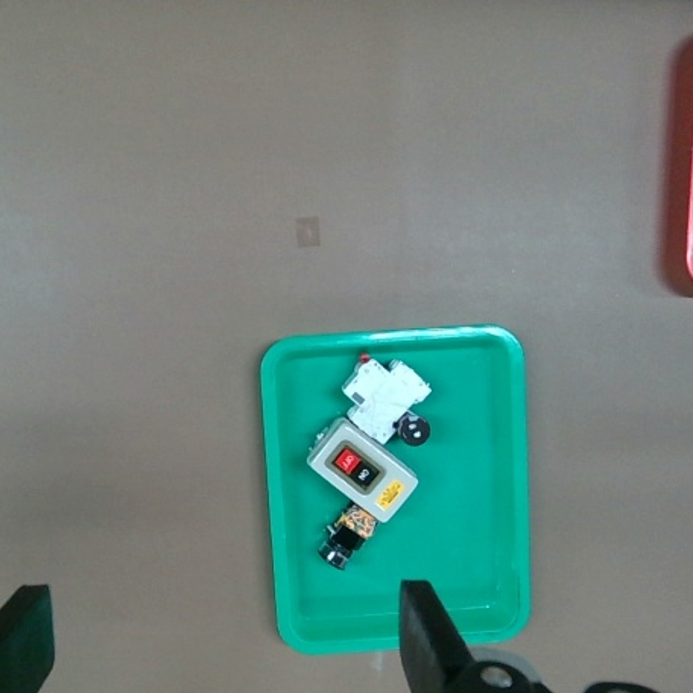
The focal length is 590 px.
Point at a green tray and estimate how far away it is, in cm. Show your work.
Position in the image: (459, 535)
Edge pixels: (269, 497), (526, 482)
Apparent size = √((526 − 269)² + (497 − 482)²) = 257 px
Actual size ≈ 26.6 cm
Depth = focal length × actual size ÷ apparent size = 590 × 26.6 ÷ 257 = 61.1 cm
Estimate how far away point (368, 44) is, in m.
0.581
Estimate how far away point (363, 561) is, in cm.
62.7
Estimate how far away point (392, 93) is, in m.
0.586
